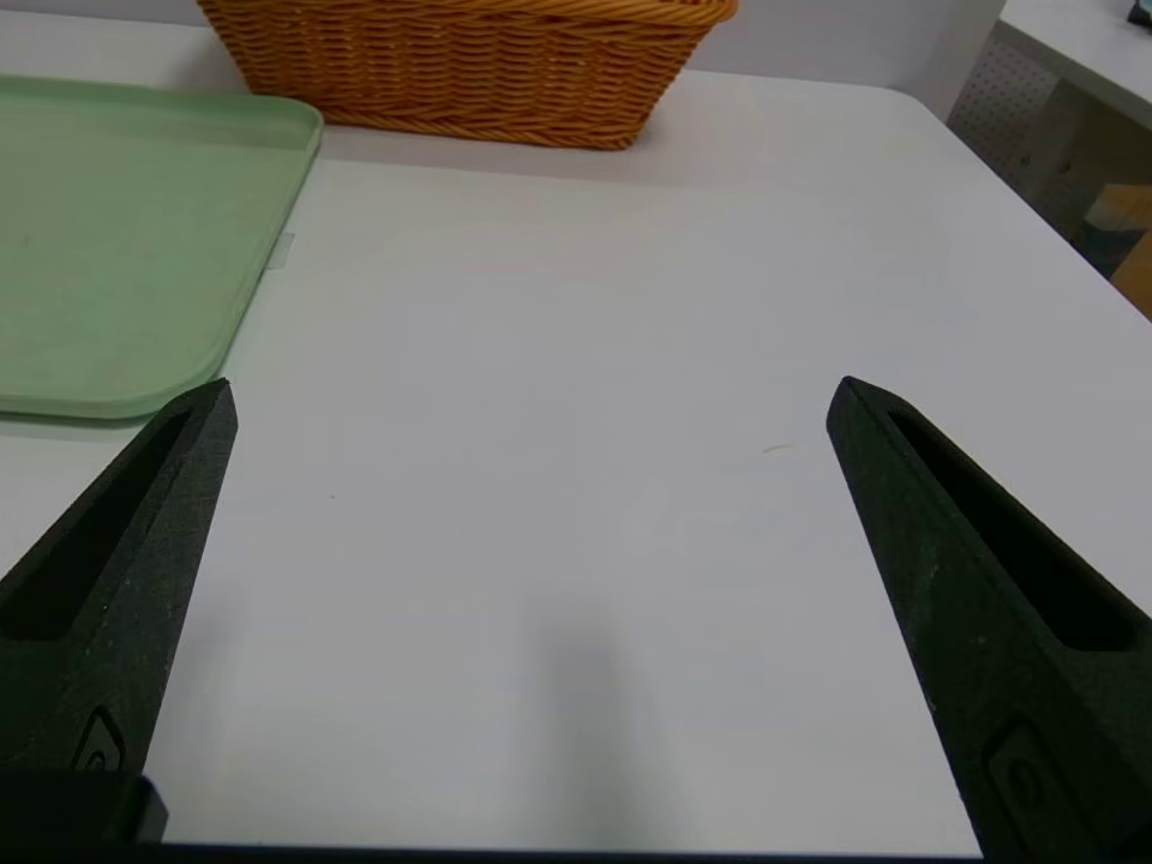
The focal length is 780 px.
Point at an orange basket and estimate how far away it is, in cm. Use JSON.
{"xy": [544, 73], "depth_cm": 40.9}
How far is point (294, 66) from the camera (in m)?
0.422
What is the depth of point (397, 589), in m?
0.219
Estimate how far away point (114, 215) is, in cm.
35.6
